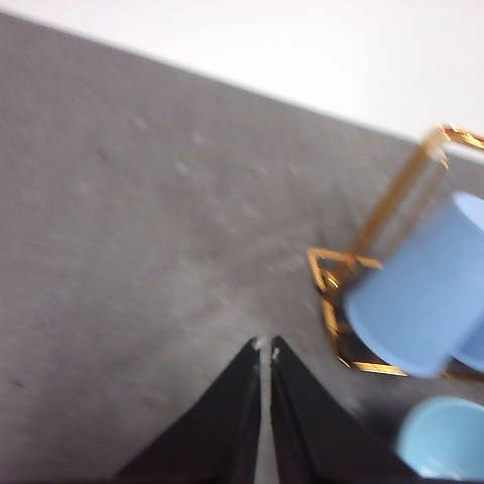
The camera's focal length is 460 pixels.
Should the hand be moved left or right to match up with the bowl near (x=475, y=444)?
Answer:
Right.
In the wrist-mounted camera's picture, how far above or below the tool's aim does the bowl near (x=475, y=444) appear?
Answer:
15.6 cm down.
Ignoring left-right and up-down, how far ahead of the fingers along the tool axis is the rack near (x=391, y=202)?
Answer:
Roughly 22.3 cm.
